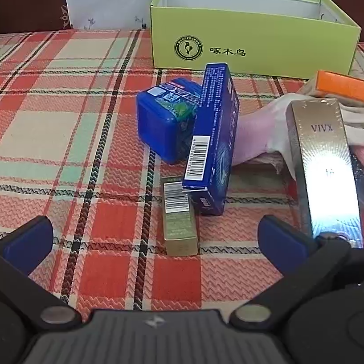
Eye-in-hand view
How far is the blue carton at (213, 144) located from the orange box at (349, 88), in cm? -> 14.1 cm
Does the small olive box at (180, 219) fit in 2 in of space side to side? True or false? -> true
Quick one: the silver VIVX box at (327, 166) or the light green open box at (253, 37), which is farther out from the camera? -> the light green open box
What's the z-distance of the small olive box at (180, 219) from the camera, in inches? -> 9.0 in
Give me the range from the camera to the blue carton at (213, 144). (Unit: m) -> 0.230 m
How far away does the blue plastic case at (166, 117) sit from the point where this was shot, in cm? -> 27.8 cm
